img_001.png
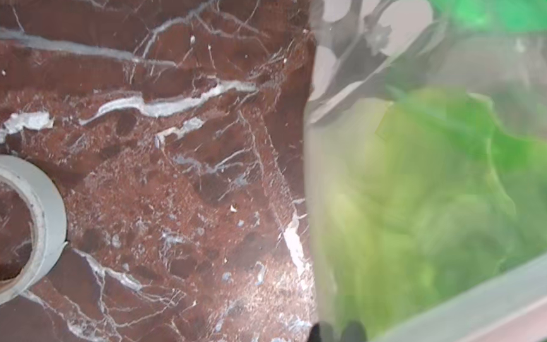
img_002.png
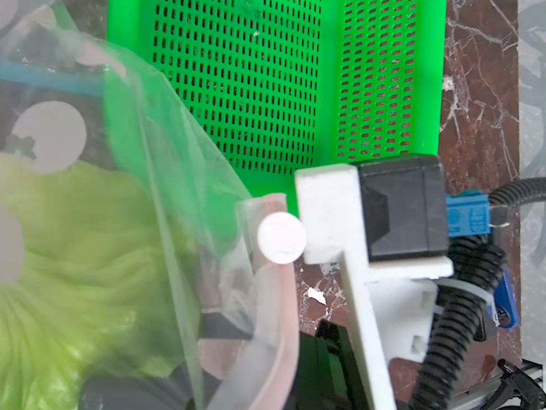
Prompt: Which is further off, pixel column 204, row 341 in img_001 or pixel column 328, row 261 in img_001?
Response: Pixel column 204, row 341 in img_001.

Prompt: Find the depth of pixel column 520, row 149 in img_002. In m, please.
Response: Approx. 0.665 metres.

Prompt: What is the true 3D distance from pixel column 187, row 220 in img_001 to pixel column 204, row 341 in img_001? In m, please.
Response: Approx. 0.086 metres.

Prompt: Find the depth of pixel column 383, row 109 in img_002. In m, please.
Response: Approx. 0.351 metres.

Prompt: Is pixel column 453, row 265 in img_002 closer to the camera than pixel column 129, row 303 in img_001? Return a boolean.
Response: True

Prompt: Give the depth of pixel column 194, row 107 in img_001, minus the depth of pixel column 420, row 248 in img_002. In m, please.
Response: 0.198 metres.

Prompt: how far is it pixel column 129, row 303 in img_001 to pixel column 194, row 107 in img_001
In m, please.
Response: Approx. 0.142 metres.

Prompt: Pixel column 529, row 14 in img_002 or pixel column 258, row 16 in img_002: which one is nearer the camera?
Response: Pixel column 258, row 16 in img_002.

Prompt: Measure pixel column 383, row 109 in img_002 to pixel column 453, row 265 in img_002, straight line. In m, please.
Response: Approx. 0.237 metres.

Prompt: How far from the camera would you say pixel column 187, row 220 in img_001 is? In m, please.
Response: Approx. 0.335 metres.

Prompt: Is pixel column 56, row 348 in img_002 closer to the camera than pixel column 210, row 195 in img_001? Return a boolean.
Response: True

